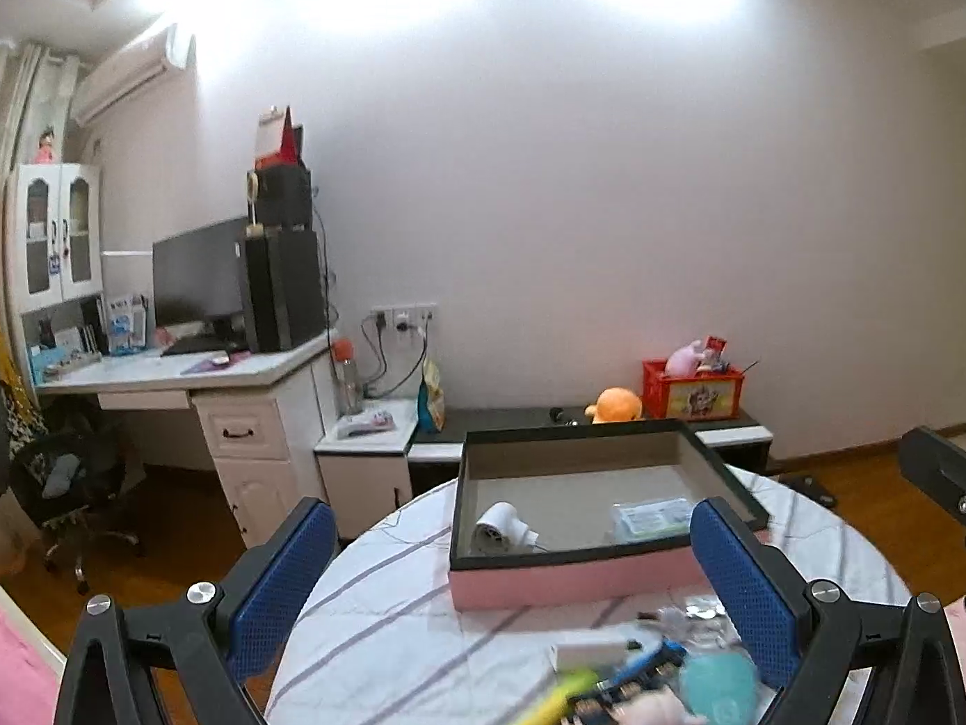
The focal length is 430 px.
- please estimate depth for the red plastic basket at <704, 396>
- It's roughly 133.3 cm from the lens.
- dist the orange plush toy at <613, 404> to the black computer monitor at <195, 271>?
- Looks like 155.8 cm.
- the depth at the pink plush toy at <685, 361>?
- The depth is 135.0 cm.
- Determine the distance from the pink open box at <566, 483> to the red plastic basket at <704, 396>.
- ~102.6 cm
